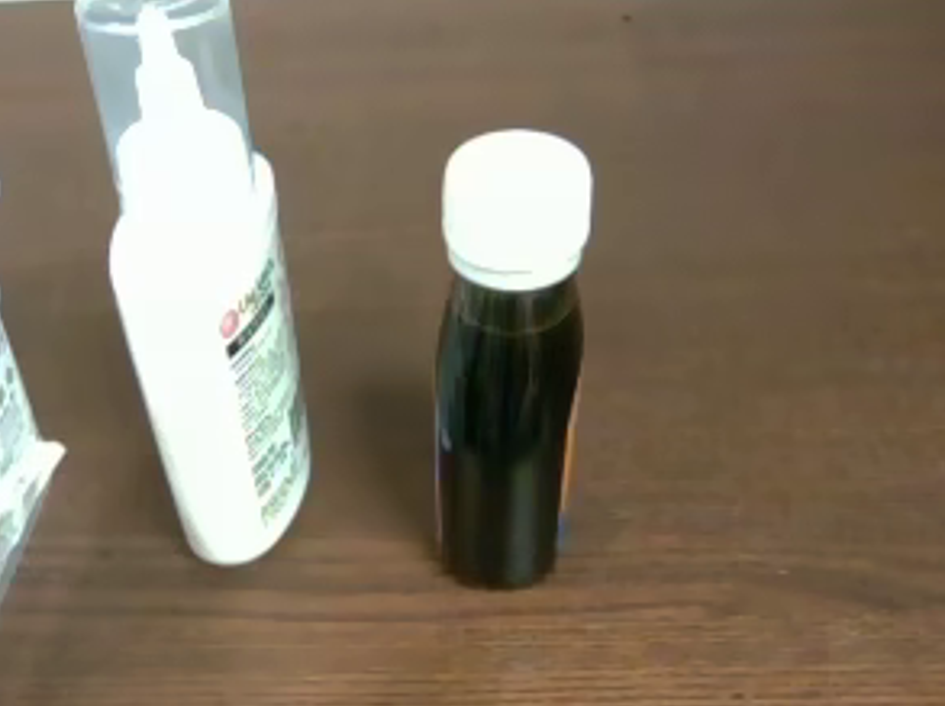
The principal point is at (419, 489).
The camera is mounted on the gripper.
### Where would the white spray bottle be in the camera's coordinate system (x forward, y left, z up)? Give x, y, z in cm.
[22.1, 4.5, 4.4]

